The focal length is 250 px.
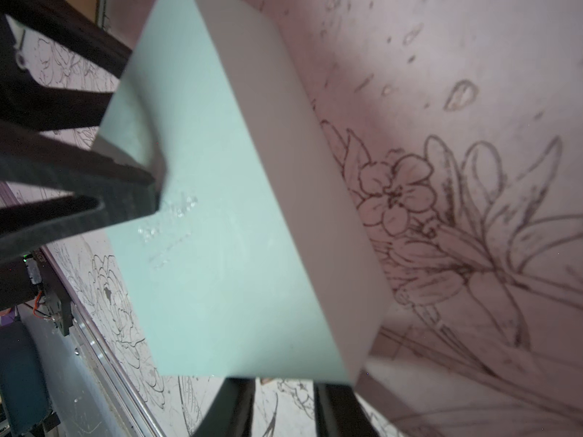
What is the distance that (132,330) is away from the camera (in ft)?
0.689

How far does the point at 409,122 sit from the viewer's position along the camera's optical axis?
6.5 centimetres

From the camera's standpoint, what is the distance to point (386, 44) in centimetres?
6.4

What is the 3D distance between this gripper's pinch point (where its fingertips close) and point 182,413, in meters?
0.151

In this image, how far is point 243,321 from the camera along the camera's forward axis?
6.4cm

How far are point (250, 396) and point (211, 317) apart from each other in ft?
0.098

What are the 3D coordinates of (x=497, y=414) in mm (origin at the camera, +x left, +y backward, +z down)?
(-55, -69, 49)

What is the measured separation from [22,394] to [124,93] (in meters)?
0.850

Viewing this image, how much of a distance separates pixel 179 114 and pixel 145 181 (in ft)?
0.069

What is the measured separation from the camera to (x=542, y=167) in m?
0.054

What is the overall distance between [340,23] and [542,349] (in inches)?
3.66

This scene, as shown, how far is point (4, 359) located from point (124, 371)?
55.2 centimetres

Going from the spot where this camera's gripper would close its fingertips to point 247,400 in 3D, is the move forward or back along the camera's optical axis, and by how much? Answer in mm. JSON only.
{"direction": "back", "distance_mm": 18}

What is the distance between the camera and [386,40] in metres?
0.064

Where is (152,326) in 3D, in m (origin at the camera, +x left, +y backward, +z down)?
(0.054, -0.095, 0.039)

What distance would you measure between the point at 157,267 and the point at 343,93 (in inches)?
3.13

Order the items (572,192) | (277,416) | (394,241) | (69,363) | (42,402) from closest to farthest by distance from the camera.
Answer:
(572,192)
(394,241)
(277,416)
(69,363)
(42,402)

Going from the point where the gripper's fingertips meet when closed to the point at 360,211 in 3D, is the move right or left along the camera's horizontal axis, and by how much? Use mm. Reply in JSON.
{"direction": "right", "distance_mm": 24}

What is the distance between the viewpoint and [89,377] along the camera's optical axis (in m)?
0.317

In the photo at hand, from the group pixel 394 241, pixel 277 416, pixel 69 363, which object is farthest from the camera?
pixel 69 363

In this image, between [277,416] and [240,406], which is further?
[277,416]

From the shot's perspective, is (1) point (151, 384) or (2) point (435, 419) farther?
(1) point (151, 384)

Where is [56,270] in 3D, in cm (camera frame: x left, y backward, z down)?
(31.6, -32.1, 6.6)

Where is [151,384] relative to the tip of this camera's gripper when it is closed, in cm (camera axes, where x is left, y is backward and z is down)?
(12.0, -11.6, 8.5)

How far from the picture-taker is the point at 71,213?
69 millimetres

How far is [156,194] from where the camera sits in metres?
0.074

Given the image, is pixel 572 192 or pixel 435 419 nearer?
pixel 572 192
